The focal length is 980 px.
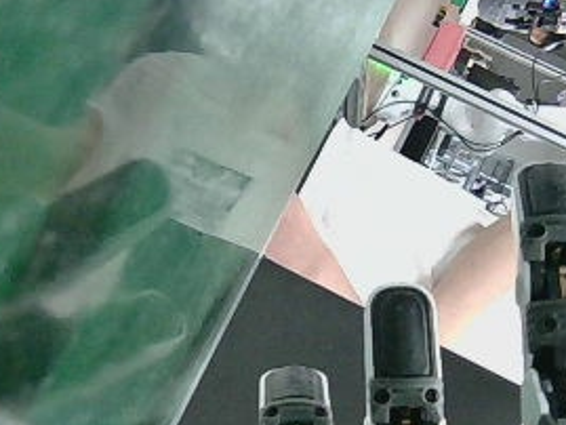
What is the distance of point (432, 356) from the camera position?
239mm

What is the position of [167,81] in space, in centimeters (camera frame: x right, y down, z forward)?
(-1.3, -1.5, 11.1)

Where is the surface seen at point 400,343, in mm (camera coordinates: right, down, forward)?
(29, 33, 239)

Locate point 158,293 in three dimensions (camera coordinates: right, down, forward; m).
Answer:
(-0.021, 0.014, 0.169)

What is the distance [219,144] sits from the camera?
0.15 meters

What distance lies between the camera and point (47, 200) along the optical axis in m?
0.09

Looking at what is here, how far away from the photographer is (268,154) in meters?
0.22

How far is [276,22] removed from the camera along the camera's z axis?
150mm

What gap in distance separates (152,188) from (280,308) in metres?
0.45

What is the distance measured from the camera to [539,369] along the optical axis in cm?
18.4

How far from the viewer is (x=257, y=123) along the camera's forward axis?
18.3 cm

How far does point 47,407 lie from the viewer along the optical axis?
12.7cm

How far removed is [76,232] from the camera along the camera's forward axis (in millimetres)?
106
